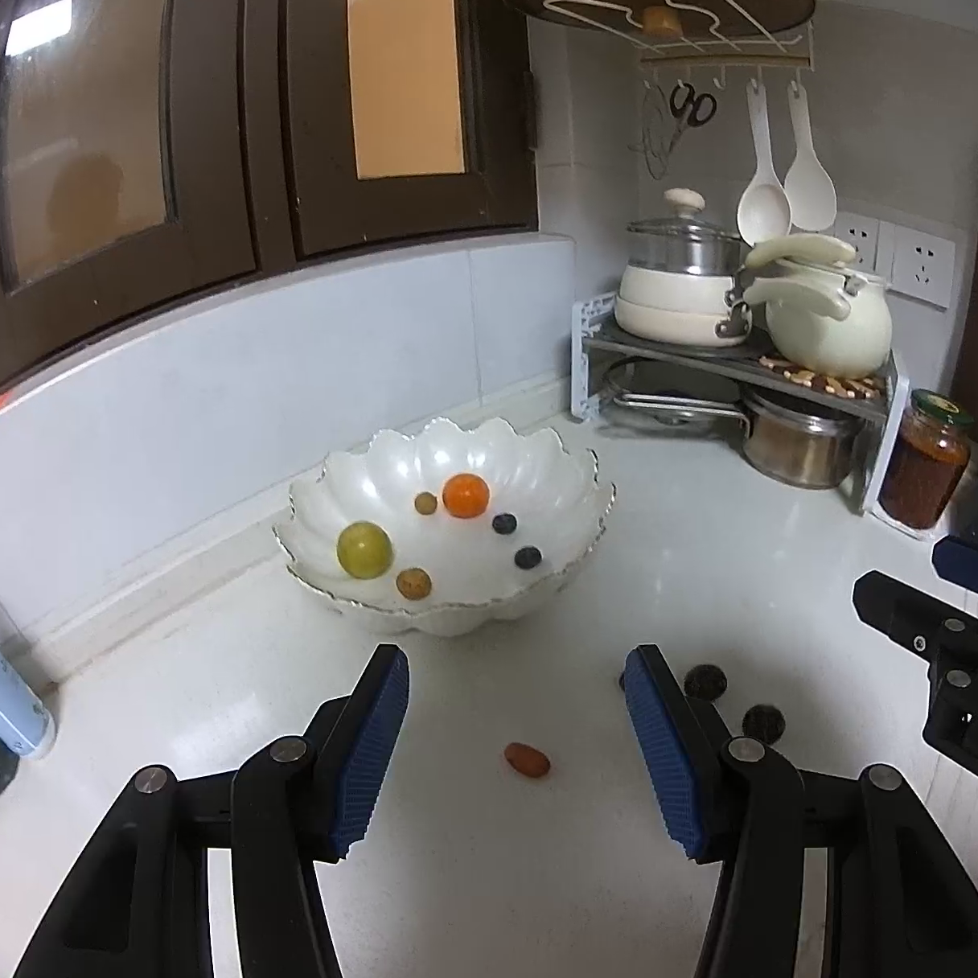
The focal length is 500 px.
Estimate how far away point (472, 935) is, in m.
0.190
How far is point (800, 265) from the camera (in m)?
0.411
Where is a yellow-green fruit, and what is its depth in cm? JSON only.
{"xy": [363, 550], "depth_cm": 39.0}
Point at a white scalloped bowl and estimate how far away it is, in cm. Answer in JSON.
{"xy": [555, 492], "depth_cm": 45.9}
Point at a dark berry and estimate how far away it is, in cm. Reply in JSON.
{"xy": [703, 680], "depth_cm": 29.5}
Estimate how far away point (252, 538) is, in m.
0.432
